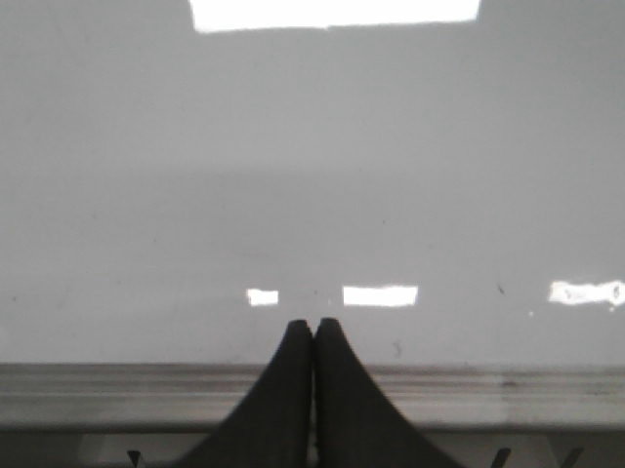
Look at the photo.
Compare the depth of the surface at 367,428 and the rail at 507,392. Which is farther?
The rail at 507,392.
What distance is the surface at 274,90 from the camera at, in centimeters? Roughly is fine.
17 cm.
Report the point-to-point distance between the surface at 354,324 and the rail at 507,392. Measure in centimeters. Roughly is fine.
6 cm.
Distance, the surface at 274,90 to the surface at 367,428, in centimeters? Roughly is fine.
13 cm.
